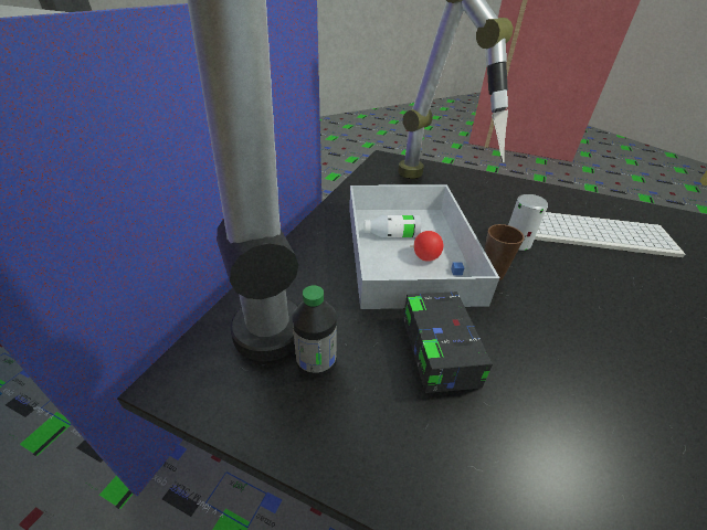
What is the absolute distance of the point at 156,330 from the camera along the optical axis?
92.1cm

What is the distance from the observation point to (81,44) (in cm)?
59.7

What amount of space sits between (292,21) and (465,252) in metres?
0.842

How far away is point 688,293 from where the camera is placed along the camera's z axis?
0.794 metres

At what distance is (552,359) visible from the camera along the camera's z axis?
2.120ft

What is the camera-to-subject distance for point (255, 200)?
0.465 meters

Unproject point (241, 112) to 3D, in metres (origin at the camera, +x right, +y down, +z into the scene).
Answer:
(-0.121, -0.164, 0.398)

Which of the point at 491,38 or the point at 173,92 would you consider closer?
the point at 173,92

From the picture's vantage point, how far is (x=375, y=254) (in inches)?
33.90

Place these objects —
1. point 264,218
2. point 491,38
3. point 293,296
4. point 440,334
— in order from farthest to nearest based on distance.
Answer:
point 491,38, point 293,296, point 440,334, point 264,218

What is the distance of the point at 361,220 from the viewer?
976 mm

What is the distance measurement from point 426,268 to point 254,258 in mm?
443

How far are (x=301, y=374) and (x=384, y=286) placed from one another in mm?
219

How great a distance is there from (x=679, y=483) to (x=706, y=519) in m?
0.042

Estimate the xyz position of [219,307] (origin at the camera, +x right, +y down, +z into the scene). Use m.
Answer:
(-0.260, 0.083, 0.718)

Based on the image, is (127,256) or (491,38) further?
(491,38)

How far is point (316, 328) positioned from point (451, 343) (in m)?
0.217

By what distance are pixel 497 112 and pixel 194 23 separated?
77.6 cm

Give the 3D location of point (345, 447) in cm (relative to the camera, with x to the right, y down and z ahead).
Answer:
(-1.2, 25.5, 51.6)

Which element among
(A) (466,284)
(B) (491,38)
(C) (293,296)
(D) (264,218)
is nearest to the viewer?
(D) (264,218)

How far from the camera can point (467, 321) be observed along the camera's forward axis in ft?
2.041

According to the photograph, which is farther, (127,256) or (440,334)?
(127,256)

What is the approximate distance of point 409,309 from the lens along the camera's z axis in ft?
2.162
